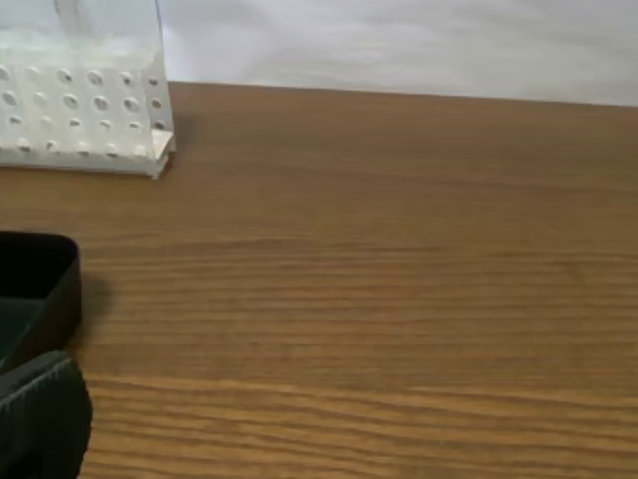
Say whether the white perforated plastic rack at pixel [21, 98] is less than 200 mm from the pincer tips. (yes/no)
no

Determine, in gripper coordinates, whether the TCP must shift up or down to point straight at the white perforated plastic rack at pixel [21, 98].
down

